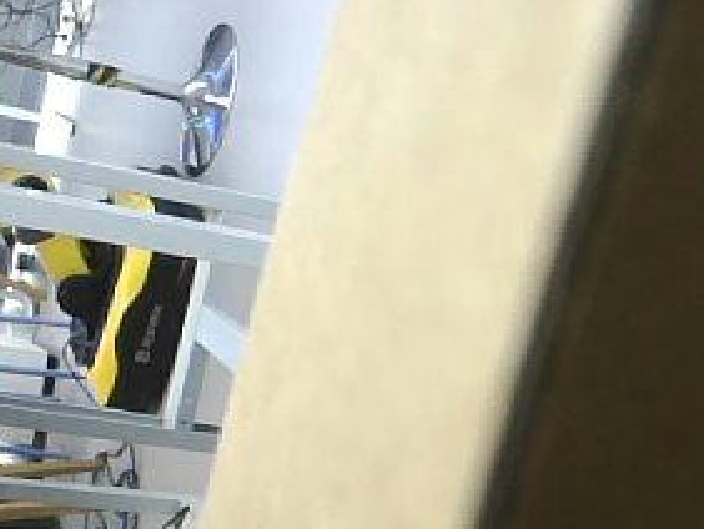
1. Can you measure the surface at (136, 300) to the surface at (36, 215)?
~1714 mm
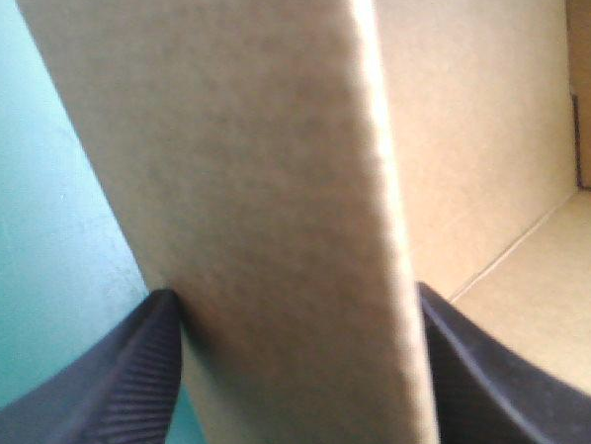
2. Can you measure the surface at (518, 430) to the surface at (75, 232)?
~338 mm
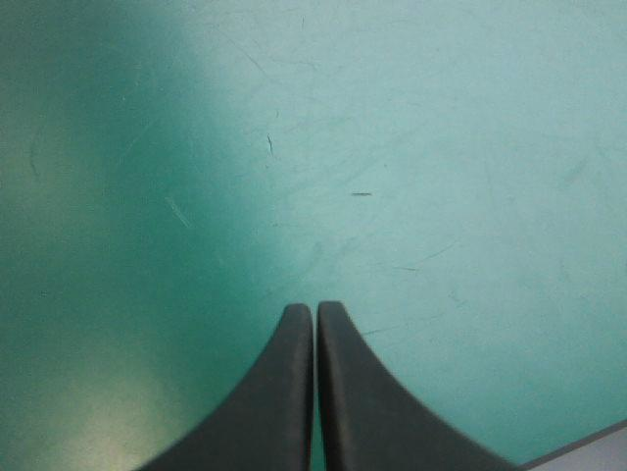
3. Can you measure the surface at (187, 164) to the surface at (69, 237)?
~61 mm
